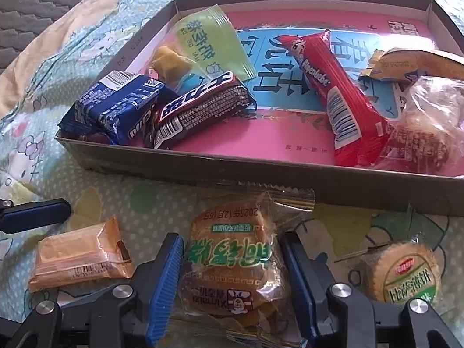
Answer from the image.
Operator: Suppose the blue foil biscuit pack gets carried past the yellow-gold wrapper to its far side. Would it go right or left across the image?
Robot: right
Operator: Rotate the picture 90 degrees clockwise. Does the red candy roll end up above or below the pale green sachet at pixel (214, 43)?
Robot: below
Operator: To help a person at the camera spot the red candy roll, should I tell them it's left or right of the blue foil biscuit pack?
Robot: right
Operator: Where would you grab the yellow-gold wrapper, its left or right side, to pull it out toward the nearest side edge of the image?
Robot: right
